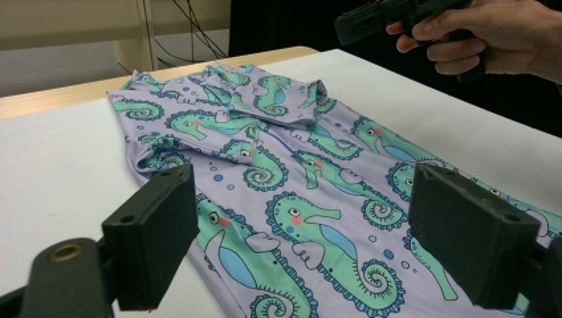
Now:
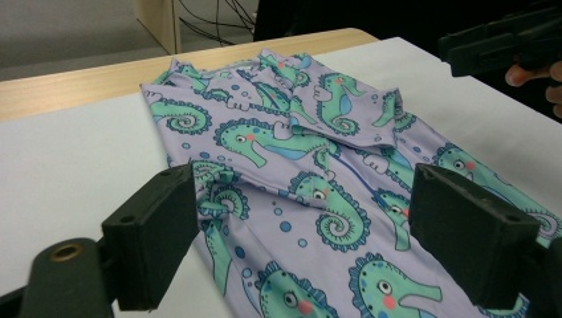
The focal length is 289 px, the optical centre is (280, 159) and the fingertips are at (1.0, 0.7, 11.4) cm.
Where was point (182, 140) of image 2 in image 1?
[137, 124]
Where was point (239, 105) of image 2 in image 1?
[187, 100]
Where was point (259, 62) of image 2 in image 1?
[207, 71]
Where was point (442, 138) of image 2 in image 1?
[356, 114]
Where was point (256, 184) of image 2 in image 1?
[193, 147]
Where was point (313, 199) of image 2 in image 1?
[240, 156]
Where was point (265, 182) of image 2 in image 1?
[201, 145]
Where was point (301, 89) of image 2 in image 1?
[242, 87]
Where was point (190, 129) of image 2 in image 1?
[145, 117]
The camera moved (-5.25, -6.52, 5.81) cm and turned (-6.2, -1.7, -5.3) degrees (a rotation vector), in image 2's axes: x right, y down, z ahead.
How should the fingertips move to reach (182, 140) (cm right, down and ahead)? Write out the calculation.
In image 1: (137, 124)
Lens distortion: small
With the camera's turn undone = (137, 124) rotated by (6.2, 1.7, 5.3) degrees = (150, 80)
Shift in y = 80 - 140 = -60 px
Pixels from centre = 80 - 159 = -79 px
Depth = (focal length * move down - pixels from centre * move ahead) / shift = (289 * (-6.52) - (-79) * 5.81) / (-60) = (-1884.28 - (-458.99)) / (-60) = -1425.29 / (-60) = 23.8 cm
Right of the camera = (x - centre x) * depth / focal length = (182 - 280) * 23.8 / 289 = -8.1 cm
Down from the camera = (y - centre y) * depth / focal length = (140 - 159) * 23.8 / 289 = -1.6 cm
From the fingertips = (right, down, depth) - fingertips = (-8.1, -1.6, 23.8) - (1.0, 0.7, 11.4) = (-9.1, -2.3, 12.4) cm
Between the fingers? no
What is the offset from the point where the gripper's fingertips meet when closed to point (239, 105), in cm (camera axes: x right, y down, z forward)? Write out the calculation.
In image 1: (187, 100)
Lens distortion: small
With the camera's turn undone = (187, 100) rotated by (6.2, 1.7, 5.3) degrees = (201, 59)
Shift in y = 59 - 105 = -46 px
Pixels from centre = 59 - 159 = -100 px
Depth = (focal length * move down - pixels from centre * move ahead) / shift = (289 * (-6.52) - (-100) * 5.81) / (-46) = (-1884.28 - (-581)) / (-46) = -1303.28 / (-46) = 28.3 cm
Right of the camera = (x - centre x) * depth / focal length = (239 - 280) * 28.3 / 289 = -4.0 cm
Down from the camera = (y - centre y) * depth / focal length = (105 - 159) * 28.3 / 289 = -5.3 cm
From the fingertips = (right, down, depth) - fingertips = (-4.0, -5.3, 28.3) - (1.0, 0.7, 11.4) = (-5.0, -6.0, 16.9) cm
Between the fingers? no
